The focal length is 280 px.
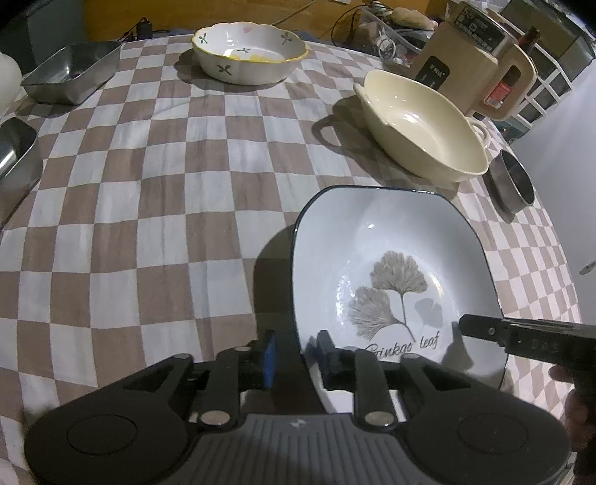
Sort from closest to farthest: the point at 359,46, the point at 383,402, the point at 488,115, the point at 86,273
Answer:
the point at 383,402
the point at 86,273
the point at 488,115
the point at 359,46

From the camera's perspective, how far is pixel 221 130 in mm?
238

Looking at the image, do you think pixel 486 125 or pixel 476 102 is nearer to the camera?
pixel 476 102

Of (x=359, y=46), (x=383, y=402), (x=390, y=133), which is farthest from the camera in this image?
(x=359, y=46)

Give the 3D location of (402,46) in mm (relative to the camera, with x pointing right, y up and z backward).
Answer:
(327, 701, -602)

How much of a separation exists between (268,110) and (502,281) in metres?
0.337

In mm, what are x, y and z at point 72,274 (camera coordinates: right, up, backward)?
(-167, -1, -158)

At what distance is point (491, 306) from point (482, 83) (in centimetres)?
38.0

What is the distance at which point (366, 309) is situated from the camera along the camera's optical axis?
7.75 inches

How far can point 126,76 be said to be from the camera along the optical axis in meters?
0.239

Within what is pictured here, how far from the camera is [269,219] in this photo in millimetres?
216

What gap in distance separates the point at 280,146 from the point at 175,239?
135 millimetres

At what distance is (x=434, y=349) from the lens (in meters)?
0.203

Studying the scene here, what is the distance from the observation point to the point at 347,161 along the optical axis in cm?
26.3

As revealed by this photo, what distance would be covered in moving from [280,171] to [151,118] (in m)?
0.150

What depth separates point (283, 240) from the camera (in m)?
0.213

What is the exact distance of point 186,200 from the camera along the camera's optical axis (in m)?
0.203

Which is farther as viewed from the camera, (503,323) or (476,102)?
(476,102)

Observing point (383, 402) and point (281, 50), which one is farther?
point (281, 50)

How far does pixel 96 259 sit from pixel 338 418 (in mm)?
196

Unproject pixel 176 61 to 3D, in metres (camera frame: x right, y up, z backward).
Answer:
(-0.162, 0.283, -0.266)

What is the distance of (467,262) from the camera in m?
0.213

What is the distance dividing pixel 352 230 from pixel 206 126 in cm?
17.4
